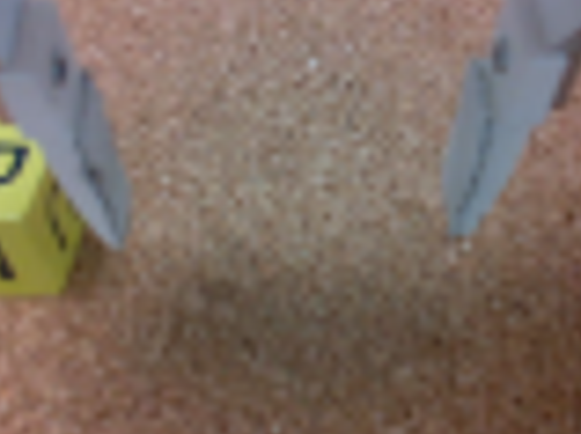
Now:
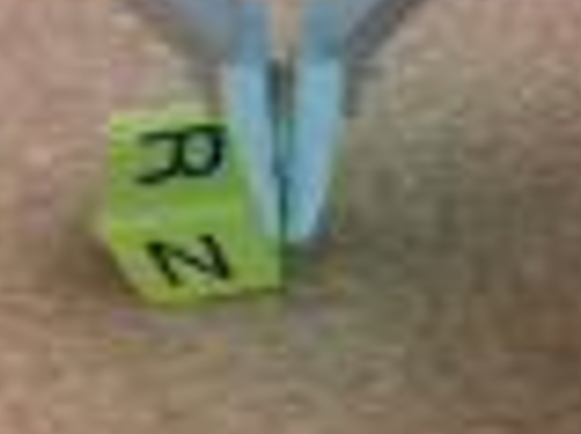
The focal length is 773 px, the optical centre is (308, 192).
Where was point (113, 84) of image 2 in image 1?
out of view
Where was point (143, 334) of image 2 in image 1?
out of view
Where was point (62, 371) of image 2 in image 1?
out of view
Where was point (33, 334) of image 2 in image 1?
out of view
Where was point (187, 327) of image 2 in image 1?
out of view
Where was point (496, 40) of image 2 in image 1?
out of view
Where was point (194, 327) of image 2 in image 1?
out of view
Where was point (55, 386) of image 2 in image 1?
out of view
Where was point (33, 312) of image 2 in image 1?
out of view
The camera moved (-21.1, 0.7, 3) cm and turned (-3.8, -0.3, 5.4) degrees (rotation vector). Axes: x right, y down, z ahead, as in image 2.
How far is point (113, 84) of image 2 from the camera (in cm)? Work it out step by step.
Match in image 1: out of view, so can't triangulate
Estimated depth ≈ 24.2 cm
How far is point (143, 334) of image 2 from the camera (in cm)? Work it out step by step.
Match in image 1: out of view, so can't triangulate
Estimated depth ≈ 19.2 cm
